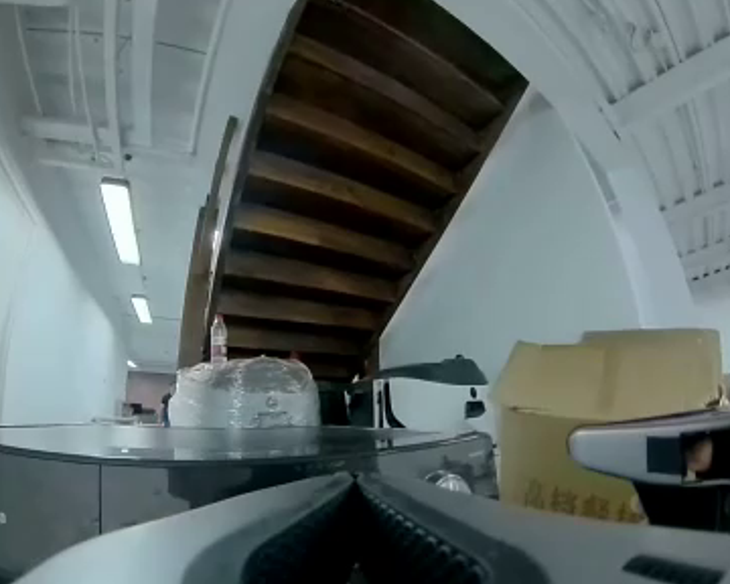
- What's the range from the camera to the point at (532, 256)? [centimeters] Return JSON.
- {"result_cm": 147.1}
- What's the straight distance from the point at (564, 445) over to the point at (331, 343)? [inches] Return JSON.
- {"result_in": 71.1}
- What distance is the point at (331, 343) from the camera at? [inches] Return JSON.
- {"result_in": 88.9}
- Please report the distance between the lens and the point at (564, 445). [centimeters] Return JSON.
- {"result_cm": 60.9}
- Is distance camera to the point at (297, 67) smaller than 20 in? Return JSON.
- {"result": false}
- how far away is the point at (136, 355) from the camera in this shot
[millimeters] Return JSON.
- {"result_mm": 3632}
